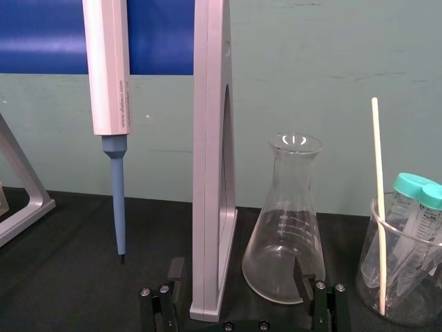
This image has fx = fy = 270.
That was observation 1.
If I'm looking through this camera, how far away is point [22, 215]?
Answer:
Around 36.6cm
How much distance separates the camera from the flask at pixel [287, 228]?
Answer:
Around 22.7cm
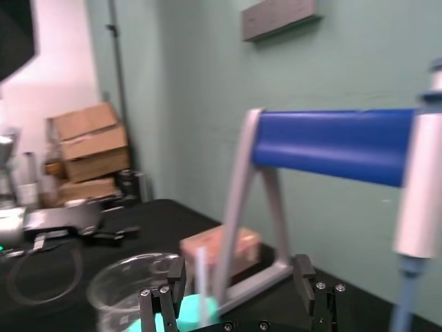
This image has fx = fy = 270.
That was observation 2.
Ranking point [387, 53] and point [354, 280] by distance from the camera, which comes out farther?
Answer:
Point [354, 280]
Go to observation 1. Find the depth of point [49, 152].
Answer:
Around 75.2cm
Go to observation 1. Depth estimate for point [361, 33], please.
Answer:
Around 50.1cm
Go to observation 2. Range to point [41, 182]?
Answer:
Around 222.3cm
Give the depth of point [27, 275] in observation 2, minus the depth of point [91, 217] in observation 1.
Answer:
9.5cm
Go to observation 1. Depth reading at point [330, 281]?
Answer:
Around 27.6cm
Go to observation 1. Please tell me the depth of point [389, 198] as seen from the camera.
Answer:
Around 24.6cm
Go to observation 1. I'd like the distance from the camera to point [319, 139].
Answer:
Around 59.7cm
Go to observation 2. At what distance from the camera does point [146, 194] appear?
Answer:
Around 170.6cm
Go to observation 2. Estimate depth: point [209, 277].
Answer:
Around 42.6cm
